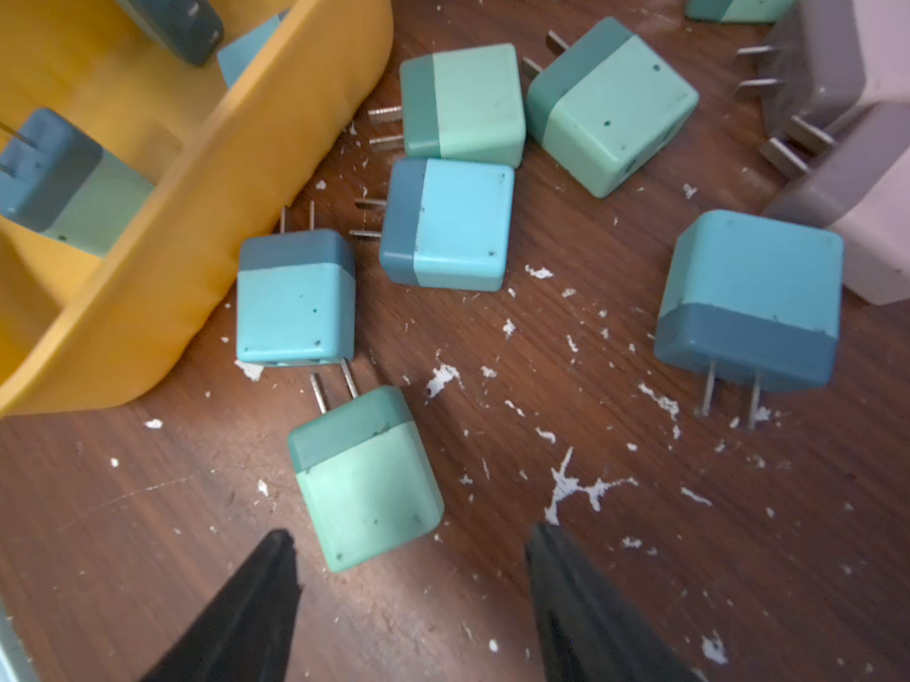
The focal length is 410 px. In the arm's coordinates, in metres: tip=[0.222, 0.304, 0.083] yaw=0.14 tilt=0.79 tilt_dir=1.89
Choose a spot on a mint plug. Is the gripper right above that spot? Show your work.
Mint plug: pixel (367, 478)
Going straight down, the gripper lands at: (420, 527)
Error right in the image ≈ -0.017 m
Error up in the image ≈ 0.015 m
Image right, in the arm's axes = (cos(yaw), sin(yaw)) = (cos(0.14), sin(0.14)) = (0.990, 0.140)
Image up, in the arm's axes = (-sin(yaw), cos(yaw)) = (-0.140, 0.990)
Move = error right · image right + error up · image up = -0.017 · (0.990, 0.140) + 0.015 · (-0.140, 0.990) = (-0.019, 0.012) m
Goal = tip + move = (0.222, 0.304) + (-0.019, 0.012) = (0.203, 0.316) m
Distance to move = √((-0.019)² + 0.012²) = 0.022 m
Lined up (within 0.02 m)? 0.022 ≥ 0.02, so no
